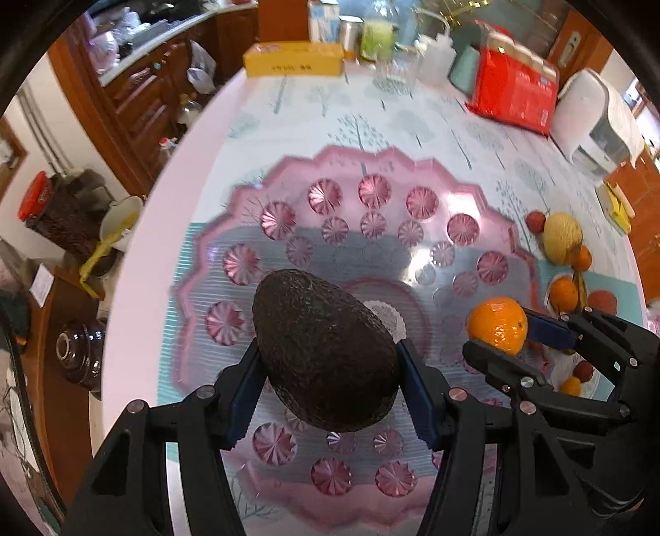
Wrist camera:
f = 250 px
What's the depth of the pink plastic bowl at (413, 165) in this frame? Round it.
Estimated at 19 cm.
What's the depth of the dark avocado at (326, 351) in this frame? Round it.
Estimated at 9 cm.
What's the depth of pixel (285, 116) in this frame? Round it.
Estimated at 30 cm.
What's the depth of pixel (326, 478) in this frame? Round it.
Estimated at 12 cm.
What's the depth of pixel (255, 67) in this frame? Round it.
Estimated at 33 cm.
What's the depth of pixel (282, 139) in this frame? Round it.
Estimated at 28 cm.
